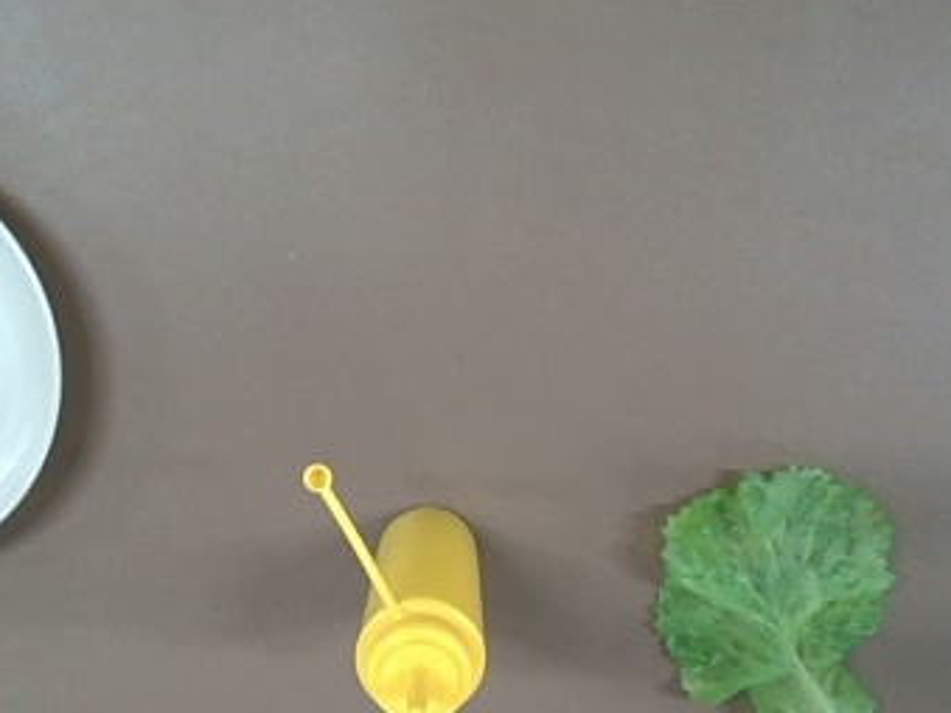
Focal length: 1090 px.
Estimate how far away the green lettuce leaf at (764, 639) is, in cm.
52.9
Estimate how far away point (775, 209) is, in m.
0.489
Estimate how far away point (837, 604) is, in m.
0.516
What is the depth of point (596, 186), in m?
0.489
